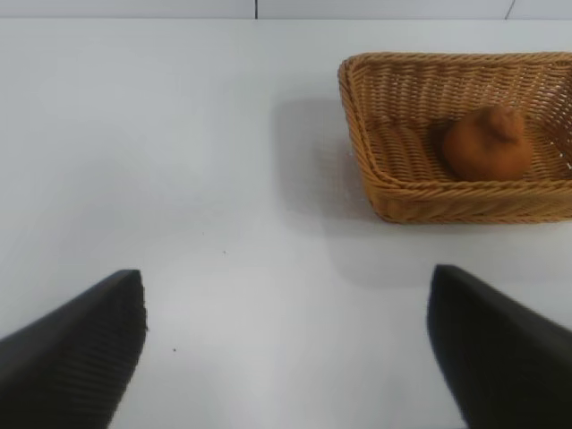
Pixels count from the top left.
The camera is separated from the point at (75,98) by 534 mm.
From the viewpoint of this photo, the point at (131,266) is 409 mm away.
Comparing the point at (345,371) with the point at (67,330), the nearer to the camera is the point at (67,330).
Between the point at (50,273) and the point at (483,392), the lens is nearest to the point at (483,392).
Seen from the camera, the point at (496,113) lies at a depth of 458 mm.
